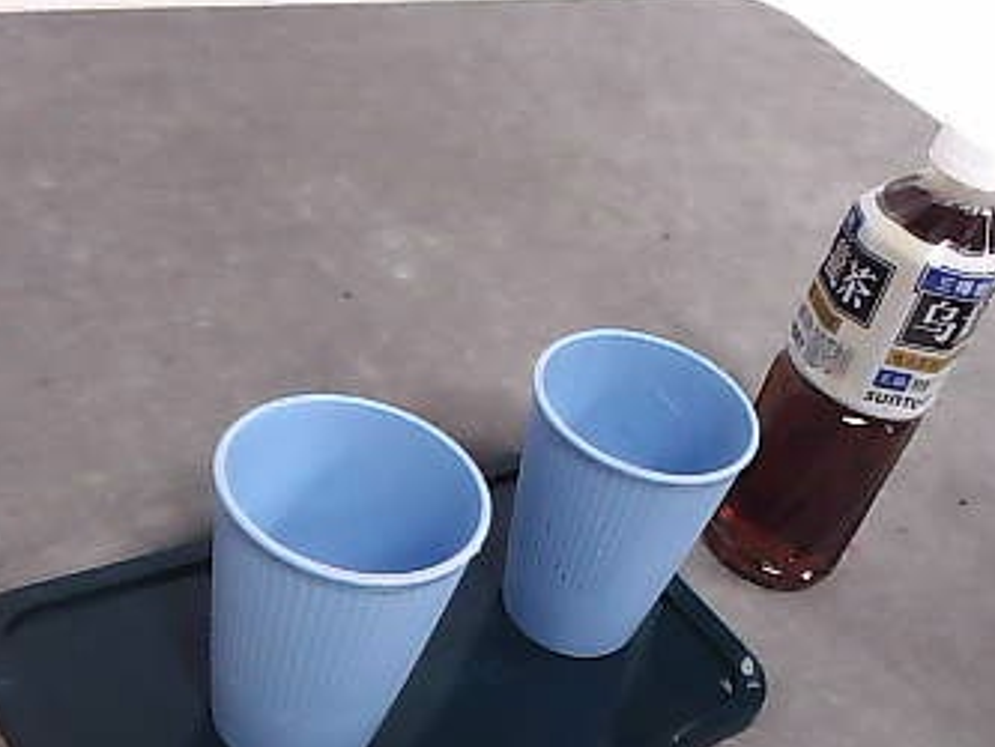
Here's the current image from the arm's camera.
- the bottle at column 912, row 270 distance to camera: 49.7 cm
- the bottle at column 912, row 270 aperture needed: 6.4 cm
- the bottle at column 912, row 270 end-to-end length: 20.2 cm
